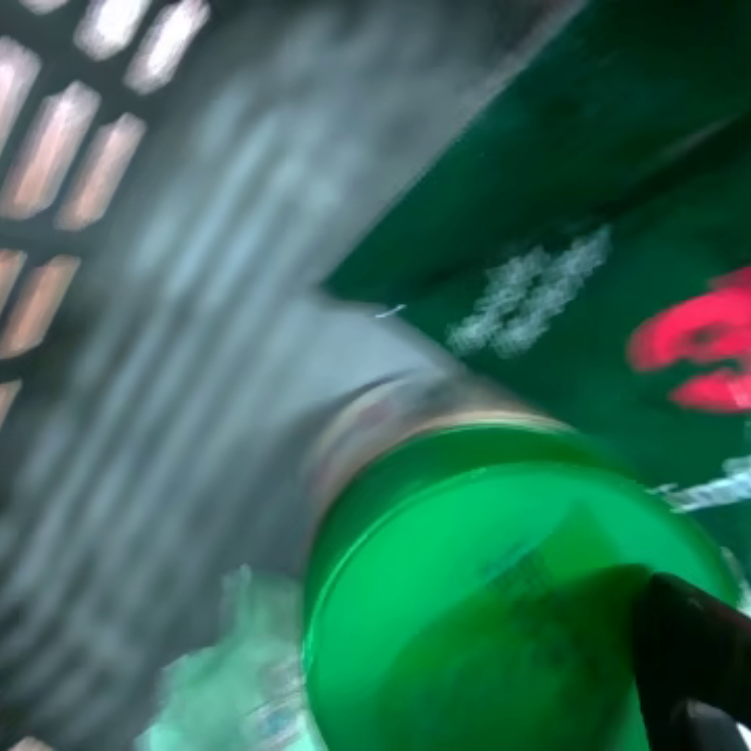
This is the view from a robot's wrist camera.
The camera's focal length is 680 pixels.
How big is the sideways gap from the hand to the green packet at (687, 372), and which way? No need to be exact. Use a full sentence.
Relative to the jaws, the side-to-side position of the green packet at (687, 372) is 9 cm right.
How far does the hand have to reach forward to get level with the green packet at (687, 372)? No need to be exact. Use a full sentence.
Depth-wise, along the approach, the green packet at (687, 372) lies in front of the fingers by 7 cm.
